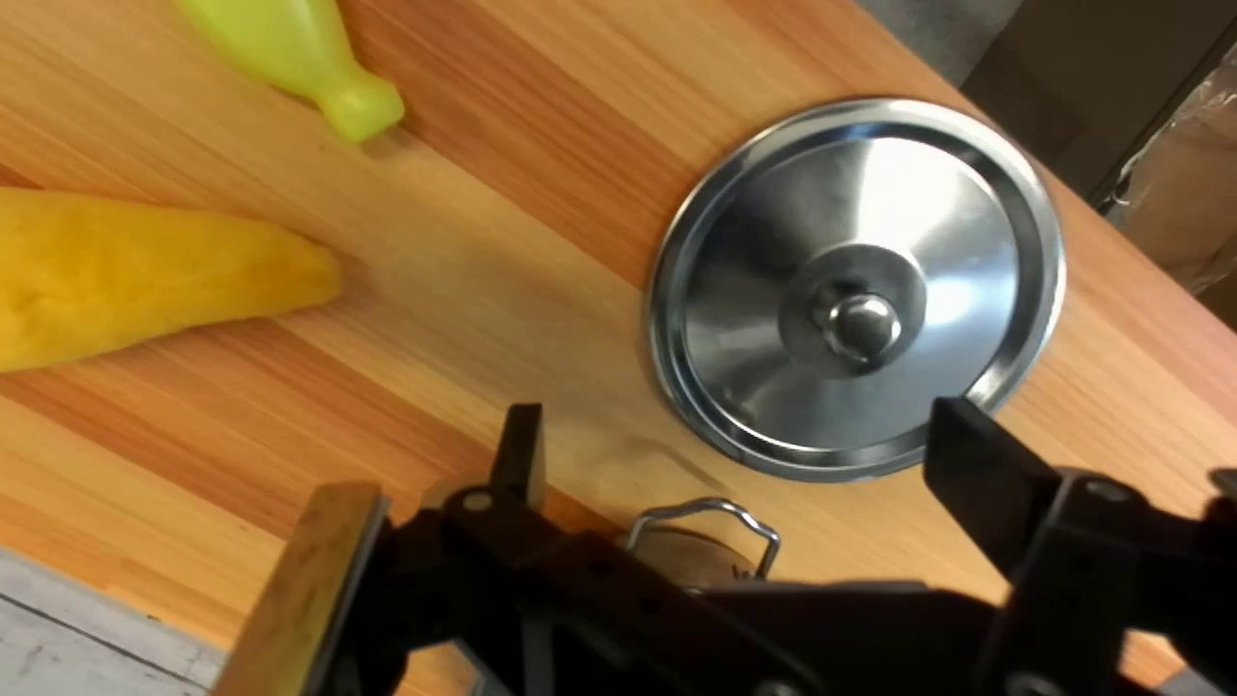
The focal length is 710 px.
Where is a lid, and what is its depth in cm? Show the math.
Position in the image: (755, 349)
Opposite edges: (676, 412), (1029, 163)
Apparent span = √((1029 − 676)² + (412 − 163)²) = 432 px
Actual span ≈ 10.2 cm
Distance = focal length × actual span / apparent span = 710 × 10.2 / 432 = 16.8 cm
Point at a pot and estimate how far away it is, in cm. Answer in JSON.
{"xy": [681, 555], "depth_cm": 19.8}
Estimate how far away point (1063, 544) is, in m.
0.09
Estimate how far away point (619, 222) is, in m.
0.17
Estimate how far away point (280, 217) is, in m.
0.17
